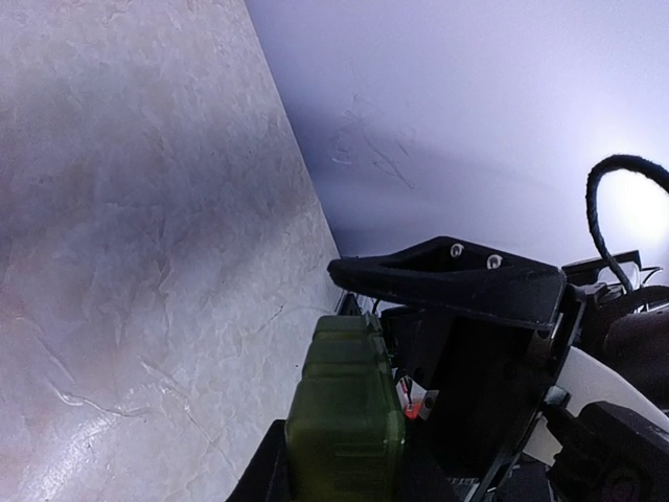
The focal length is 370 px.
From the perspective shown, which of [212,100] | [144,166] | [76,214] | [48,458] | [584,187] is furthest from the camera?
[584,187]

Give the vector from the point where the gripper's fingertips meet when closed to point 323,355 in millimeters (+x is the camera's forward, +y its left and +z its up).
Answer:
(3, 5, 23)

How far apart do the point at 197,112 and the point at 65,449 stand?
1.017ft

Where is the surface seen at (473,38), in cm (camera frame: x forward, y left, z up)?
(50.9, -22.5, 35.1)

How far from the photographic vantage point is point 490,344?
142mm

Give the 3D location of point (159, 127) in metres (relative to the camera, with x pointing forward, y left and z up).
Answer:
(0.277, 0.150, 0.106)

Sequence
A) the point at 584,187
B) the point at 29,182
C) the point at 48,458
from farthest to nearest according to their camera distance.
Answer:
the point at 584,187
the point at 29,182
the point at 48,458

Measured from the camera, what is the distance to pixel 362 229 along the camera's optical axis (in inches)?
27.90

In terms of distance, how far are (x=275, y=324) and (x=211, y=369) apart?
11.9cm

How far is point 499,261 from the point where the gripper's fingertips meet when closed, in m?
0.08

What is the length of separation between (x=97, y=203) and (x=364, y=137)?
49.6 centimetres

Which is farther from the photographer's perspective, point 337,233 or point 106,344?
point 337,233

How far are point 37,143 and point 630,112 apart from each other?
813 millimetres

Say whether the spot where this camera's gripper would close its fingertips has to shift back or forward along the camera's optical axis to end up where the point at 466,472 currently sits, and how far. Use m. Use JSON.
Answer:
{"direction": "forward", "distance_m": 0.031}

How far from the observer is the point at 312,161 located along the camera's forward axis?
0.66 metres

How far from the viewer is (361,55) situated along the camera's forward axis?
55.9 cm

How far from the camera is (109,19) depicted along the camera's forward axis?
0.735ft

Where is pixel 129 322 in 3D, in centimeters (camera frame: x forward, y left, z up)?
(21.3, 13.5, -4.6)

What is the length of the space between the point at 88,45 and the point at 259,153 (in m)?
0.26

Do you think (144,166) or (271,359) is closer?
(144,166)

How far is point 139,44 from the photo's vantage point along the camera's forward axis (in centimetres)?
25.9

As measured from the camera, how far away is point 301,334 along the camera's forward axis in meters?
0.44

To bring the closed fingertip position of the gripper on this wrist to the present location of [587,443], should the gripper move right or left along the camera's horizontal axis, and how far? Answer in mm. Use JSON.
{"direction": "right", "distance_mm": 78}

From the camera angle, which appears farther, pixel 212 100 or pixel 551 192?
pixel 551 192

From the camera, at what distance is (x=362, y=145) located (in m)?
0.63

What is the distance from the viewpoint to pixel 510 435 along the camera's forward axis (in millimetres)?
123

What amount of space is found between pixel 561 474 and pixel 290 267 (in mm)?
392
